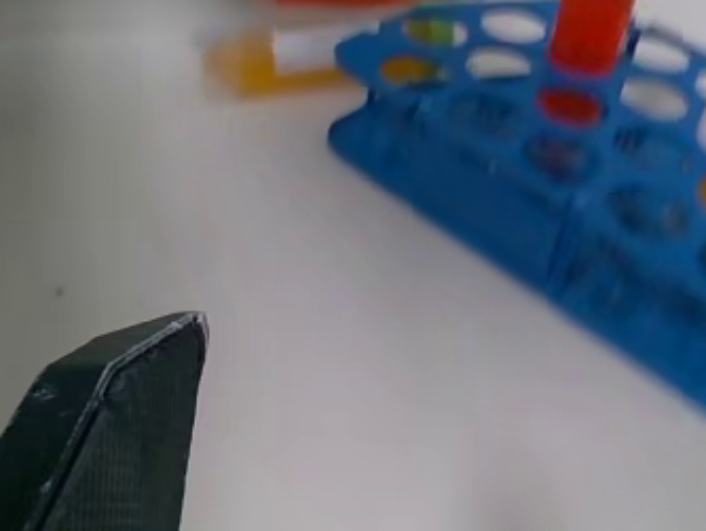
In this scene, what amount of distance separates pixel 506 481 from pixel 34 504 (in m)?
0.205

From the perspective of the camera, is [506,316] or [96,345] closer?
[96,345]

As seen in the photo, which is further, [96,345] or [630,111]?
[630,111]

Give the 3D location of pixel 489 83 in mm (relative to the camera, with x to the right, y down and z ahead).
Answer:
(52, -68, 312)

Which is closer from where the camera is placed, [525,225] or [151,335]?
[151,335]

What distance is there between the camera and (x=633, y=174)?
277 millimetres

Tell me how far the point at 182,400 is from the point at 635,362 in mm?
220

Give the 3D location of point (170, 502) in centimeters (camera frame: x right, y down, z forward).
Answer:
(-1.8, 2.4, 8.6)

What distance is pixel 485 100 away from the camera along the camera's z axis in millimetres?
308

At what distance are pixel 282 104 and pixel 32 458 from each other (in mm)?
319

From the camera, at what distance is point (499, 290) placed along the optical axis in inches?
12.07

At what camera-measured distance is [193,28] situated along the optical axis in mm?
411

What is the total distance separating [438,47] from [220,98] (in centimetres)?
10.4

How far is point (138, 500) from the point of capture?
77 mm

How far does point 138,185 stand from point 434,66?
0.409 ft

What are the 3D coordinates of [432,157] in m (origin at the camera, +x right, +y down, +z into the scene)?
(0.029, -0.039, 0.305)

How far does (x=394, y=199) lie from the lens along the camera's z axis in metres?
0.338

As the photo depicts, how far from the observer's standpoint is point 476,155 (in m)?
0.286

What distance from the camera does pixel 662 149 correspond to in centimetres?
29.6

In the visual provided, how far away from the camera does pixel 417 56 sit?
12.65 inches

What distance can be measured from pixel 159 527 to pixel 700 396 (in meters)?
0.222
